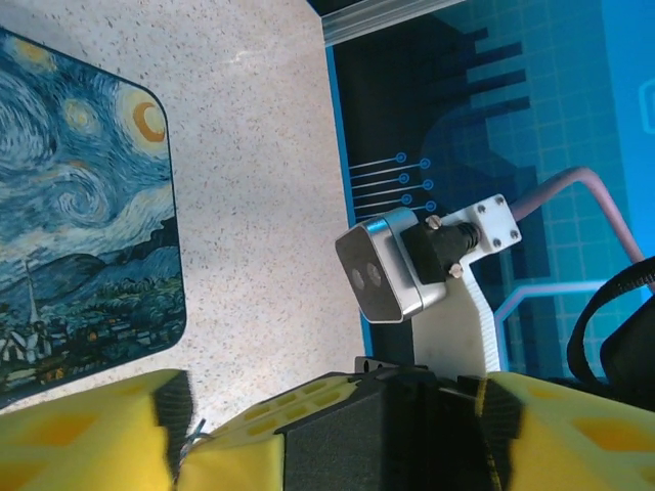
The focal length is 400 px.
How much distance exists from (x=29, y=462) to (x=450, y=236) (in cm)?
12.7

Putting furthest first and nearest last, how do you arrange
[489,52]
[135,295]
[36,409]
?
[489,52], [135,295], [36,409]

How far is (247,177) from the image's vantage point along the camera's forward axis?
0.407m

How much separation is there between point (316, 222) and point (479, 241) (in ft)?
1.338

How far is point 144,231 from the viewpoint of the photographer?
7.28 inches

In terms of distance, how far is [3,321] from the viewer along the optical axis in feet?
0.420

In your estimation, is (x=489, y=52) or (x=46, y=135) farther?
(x=489, y=52)

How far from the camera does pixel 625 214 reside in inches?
22.28

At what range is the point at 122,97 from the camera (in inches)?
7.13

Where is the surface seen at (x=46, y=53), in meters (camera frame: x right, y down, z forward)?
(-0.108, -0.073, 0.151)

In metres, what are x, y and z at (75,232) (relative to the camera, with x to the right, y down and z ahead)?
(-0.098, -0.005, 0.154)

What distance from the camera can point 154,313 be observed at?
184 millimetres

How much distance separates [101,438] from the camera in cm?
6.1

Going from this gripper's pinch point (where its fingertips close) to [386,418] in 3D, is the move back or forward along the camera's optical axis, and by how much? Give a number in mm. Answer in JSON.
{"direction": "forward", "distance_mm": 34}

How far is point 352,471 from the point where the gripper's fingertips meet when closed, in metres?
0.044

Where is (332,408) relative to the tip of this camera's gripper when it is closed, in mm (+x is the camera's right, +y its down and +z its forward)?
(0, 17, 32)

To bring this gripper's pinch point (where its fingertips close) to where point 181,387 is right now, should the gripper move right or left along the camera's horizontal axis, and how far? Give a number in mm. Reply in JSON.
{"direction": "left", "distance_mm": 34}

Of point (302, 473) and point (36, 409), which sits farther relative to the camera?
point (302, 473)

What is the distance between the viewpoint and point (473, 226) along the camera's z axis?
0.480 feet

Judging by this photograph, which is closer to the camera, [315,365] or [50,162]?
[50,162]

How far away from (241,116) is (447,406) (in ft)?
1.167

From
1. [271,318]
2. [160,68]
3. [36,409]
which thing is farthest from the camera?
[271,318]

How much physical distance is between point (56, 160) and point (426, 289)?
14.9cm

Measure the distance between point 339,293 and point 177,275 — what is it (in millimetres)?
405

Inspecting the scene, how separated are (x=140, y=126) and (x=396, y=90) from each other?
1.933ft

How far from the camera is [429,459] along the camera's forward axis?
0.132 m

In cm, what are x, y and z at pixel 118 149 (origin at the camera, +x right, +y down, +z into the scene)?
(-9.3, -4.2, 17.6)
